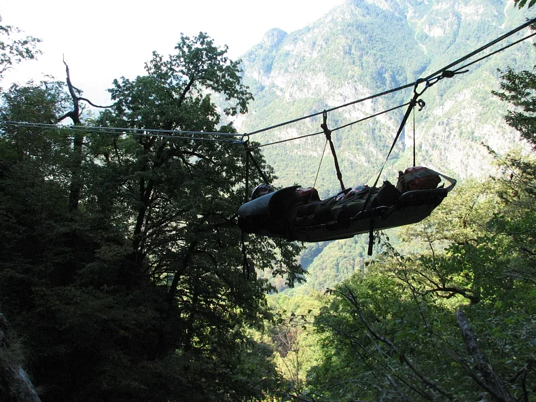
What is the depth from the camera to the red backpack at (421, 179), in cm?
343.2
